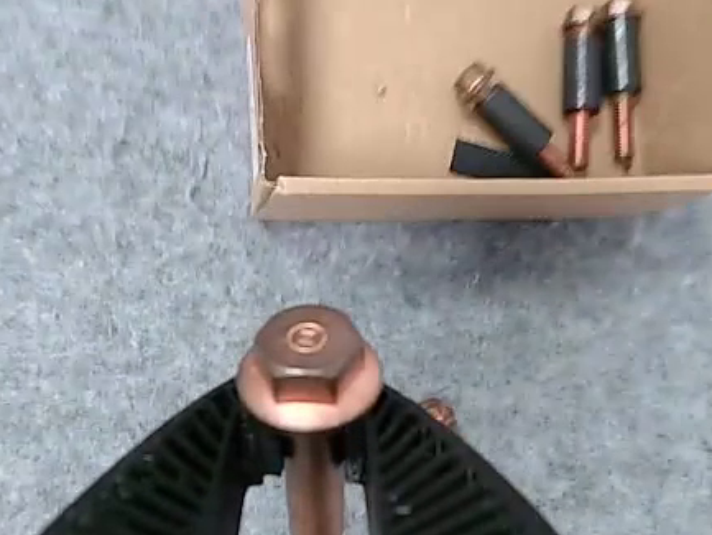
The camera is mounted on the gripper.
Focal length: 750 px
[INFO] camera range to the point at (495, 241): 0.354 m
[INFO] camera distance difference the point at (443, 7) vs the point at (120, 302): 0.050 m
[INFO] the point at (255, 381) distance from viewpoint: 0.114 m
[INFO] the point at (46, 471) depth from viewpoint: 0.296 m
[INFO] the point at (453, 27) depth estimate: 0.361 m
[INFO] the point at (469, 227) / the point at (46, 471) distance: 0.211 m
[INFO] distance camera to the point at (469, 227): 0.351 m
